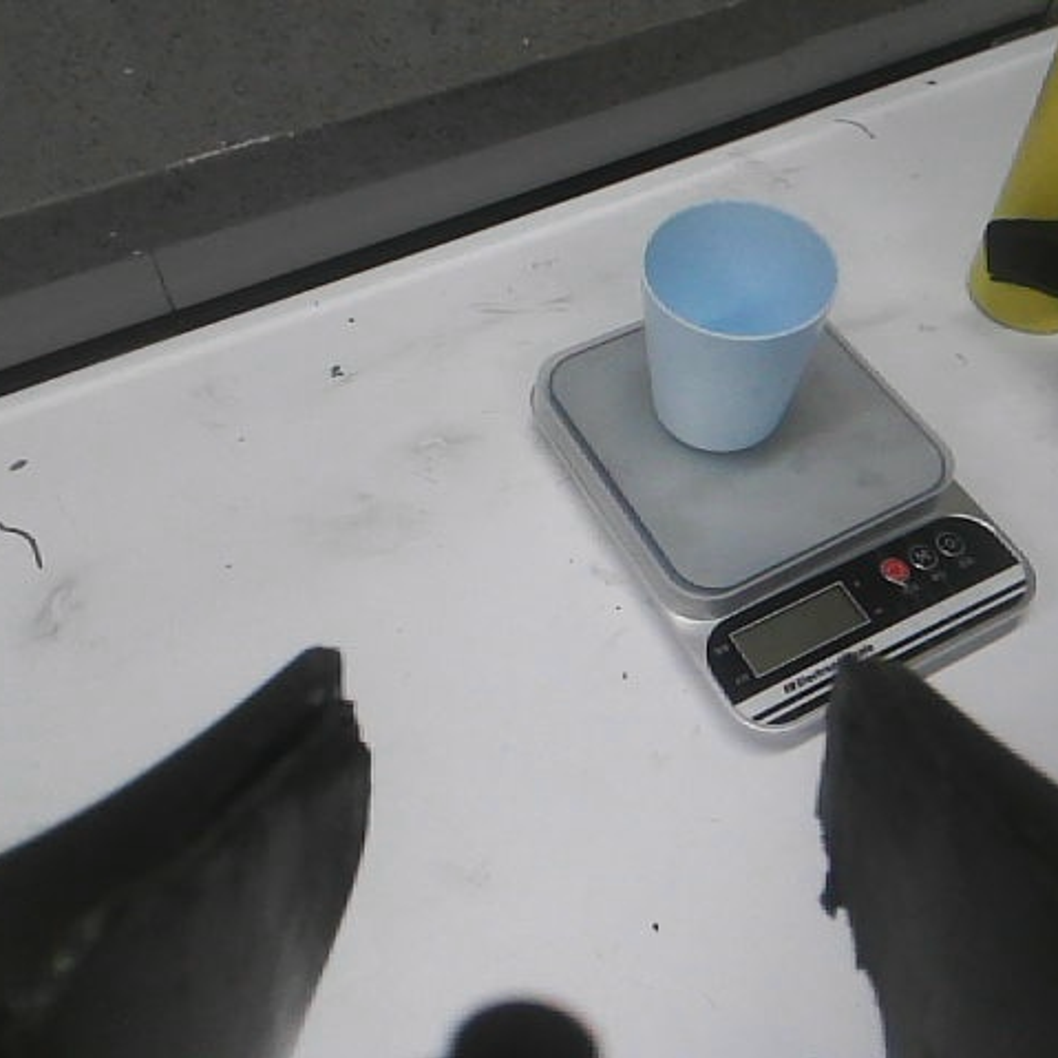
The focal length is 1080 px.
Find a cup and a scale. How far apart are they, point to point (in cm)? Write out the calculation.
Cup: at (741, 274), depth ≈ 43.9 cm
Scale: at (794, 553), depth ≈ 43.2 cm
Offset in the image plane ≈ 11.4 cm
Depth offset = 43.9 - 43.2 = 0.7 cm
Distance = sqrt(offset in the image plane^2 + depth offset^2) = sqrt(11.4^2 + 0.7^2) = 11.4 cm
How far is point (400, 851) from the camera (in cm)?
39.3
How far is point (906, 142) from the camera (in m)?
0.658
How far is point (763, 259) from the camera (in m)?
0.433
